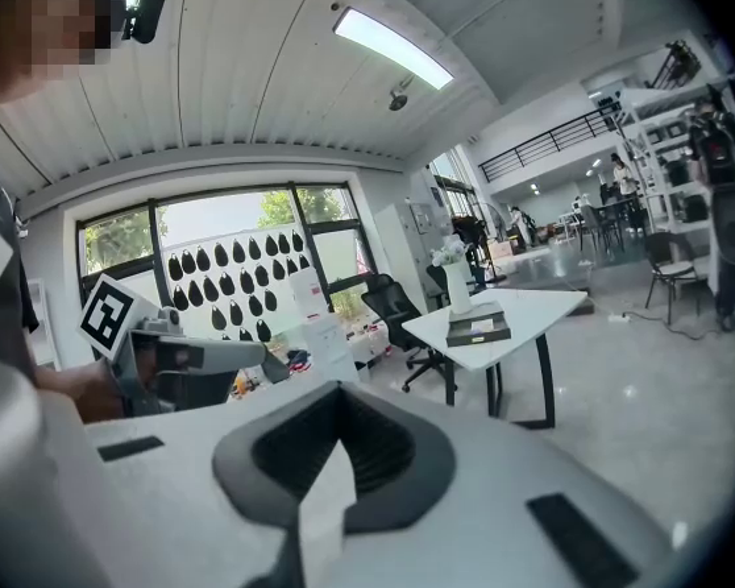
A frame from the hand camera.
Taking pixel (232, 153) as the reference, pixel (352, 162) is farther away by 1.04 m.
In camera coordinates, pixel (298, 194) has a depth of 2.41 m.
Measured point to point, pixel (232, 153) and pixel (215, 236) are 0.92 m apart.
In this image, the depth of pixel (354, 168) is roughly 2.68 m.
